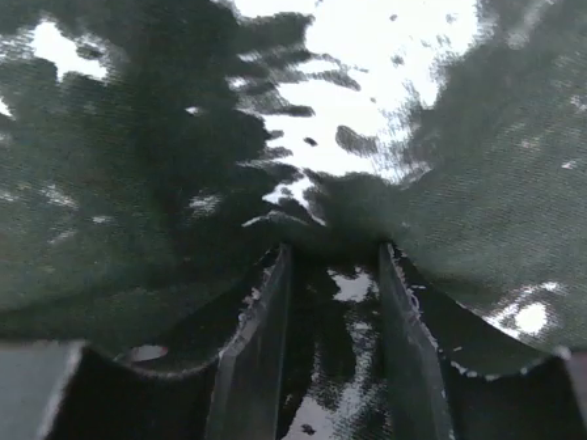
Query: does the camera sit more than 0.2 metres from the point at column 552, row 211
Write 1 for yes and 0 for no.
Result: 0
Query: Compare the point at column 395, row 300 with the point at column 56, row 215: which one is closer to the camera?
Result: The point at column 395, row 300.
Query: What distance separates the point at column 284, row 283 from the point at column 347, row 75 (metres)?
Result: 0.056 metres.
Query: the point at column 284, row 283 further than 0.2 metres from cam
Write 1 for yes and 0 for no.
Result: 0
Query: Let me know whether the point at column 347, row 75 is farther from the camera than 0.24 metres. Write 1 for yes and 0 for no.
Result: 0
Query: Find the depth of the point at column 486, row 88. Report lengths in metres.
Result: 0.118 metres.
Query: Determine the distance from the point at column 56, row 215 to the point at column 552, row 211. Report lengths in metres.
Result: 0.129 metres.
